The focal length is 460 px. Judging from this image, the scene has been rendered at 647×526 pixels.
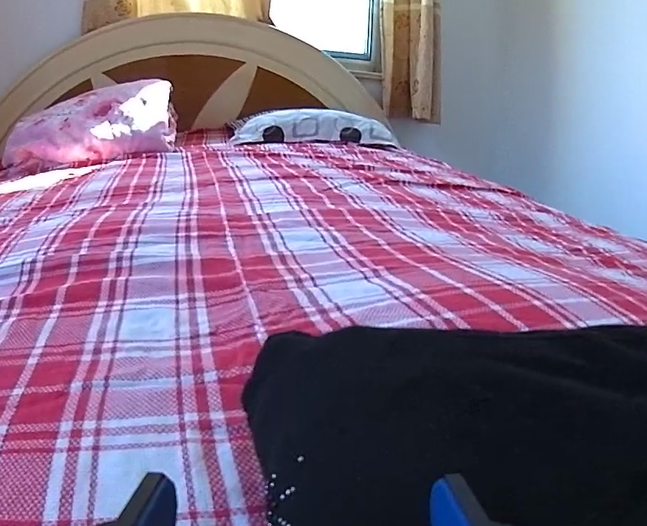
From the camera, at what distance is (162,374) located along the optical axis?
10.31 inches

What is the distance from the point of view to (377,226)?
0.594 metres

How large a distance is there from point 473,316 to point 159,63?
1747 millimetres

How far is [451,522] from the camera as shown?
88mm

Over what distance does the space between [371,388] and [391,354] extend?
2.4 cm

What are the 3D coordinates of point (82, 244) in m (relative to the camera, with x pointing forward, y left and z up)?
(0.463, 0.270, 0.032)

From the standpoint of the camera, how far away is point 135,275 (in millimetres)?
400

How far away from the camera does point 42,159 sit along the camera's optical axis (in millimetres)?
1137

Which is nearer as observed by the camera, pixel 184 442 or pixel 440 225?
pixel 184 442

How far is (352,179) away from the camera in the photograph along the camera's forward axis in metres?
0.911

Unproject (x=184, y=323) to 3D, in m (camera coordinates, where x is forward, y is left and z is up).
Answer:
(0.326, 0.104, -0.044)

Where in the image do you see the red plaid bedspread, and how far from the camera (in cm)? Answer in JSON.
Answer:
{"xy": [92, 340], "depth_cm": 29.4}

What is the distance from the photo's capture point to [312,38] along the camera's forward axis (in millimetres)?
1904

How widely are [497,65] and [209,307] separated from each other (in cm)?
232.2

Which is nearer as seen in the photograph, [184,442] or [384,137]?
[184,442]

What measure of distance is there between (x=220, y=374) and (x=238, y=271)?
16.6 centimetres

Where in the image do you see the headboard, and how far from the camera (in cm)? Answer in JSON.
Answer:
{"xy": [196, 44], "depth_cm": 164.5}

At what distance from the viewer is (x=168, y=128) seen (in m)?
1.322

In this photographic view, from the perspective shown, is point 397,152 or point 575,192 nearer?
point 397,152
